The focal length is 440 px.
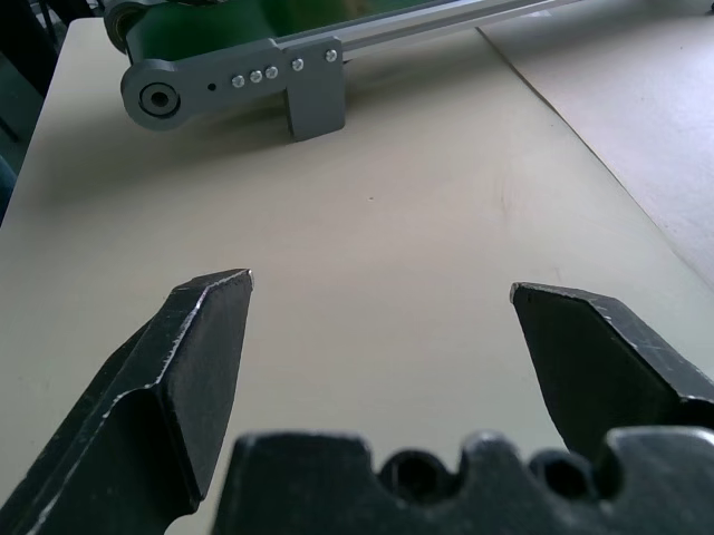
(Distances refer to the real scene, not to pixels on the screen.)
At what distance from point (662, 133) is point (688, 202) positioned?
7.3 centimetres

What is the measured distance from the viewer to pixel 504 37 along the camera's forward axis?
408 mm

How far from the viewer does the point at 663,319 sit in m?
0.227

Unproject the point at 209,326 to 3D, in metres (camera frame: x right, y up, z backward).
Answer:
(-0.025, -0.010, -0.075)

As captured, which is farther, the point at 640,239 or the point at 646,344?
the point at 640,239

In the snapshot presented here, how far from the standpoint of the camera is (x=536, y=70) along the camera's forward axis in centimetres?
37.6

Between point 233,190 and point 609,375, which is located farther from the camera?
point 233,190

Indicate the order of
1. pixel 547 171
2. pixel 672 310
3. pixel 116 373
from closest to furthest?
pixel 116 373 → pixel 672 310 → pixel 547 171

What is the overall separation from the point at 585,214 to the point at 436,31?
164 millimetres

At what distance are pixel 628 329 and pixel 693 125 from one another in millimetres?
351

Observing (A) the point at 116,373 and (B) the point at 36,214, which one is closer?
(A) the point at 116,373

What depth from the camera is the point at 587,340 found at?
0.249ft

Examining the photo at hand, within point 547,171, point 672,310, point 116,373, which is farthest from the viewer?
point 547,171

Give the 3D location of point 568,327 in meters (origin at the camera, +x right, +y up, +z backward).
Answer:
(0.040, -0.012, -0.082)

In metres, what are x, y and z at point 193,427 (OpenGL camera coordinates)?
(-0.024, -0.025, -0.066)

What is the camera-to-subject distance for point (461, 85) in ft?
1.200

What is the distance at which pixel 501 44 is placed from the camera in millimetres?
400

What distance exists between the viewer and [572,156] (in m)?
0.311

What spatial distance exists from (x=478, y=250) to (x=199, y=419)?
0.713ft

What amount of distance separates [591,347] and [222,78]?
0.826ft

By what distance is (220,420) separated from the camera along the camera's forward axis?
7.8 centimetres

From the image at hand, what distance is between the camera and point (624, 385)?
0.067 m

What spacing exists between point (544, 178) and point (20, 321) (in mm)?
324
